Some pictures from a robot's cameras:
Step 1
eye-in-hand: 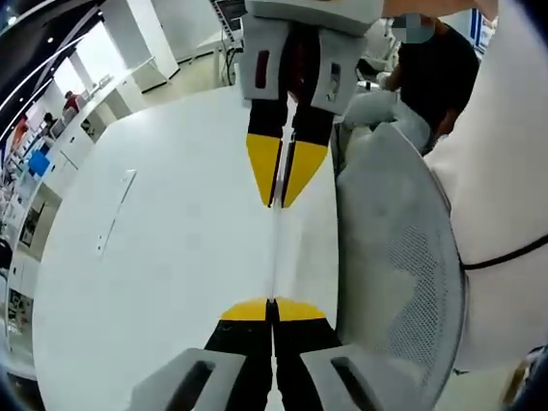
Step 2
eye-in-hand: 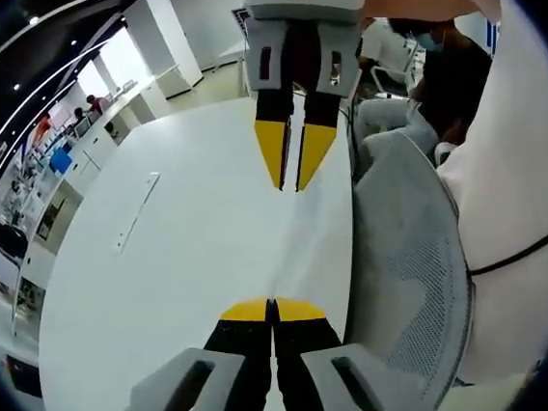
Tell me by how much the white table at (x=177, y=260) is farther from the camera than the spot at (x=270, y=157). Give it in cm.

The white table at (x=177, y=260) sits 25.9 cm further back.

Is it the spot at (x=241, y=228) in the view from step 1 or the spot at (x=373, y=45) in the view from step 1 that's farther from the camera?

The spot at (x=373, y=45) in the view from step 1 is the farther one.

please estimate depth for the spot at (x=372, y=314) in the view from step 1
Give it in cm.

24.6 cm.

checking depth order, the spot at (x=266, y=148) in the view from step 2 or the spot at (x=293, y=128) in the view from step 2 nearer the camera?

Looks like the spot at (x=266, y=148) in the view from step 2.

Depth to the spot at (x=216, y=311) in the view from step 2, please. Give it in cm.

31.8 cm.

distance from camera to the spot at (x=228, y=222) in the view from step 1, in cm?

I'd estimate 38.7 cm.

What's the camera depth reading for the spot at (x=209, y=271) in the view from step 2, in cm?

I'd say 36.6 cm.

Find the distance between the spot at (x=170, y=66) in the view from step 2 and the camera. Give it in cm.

Close to 282.6 cm.

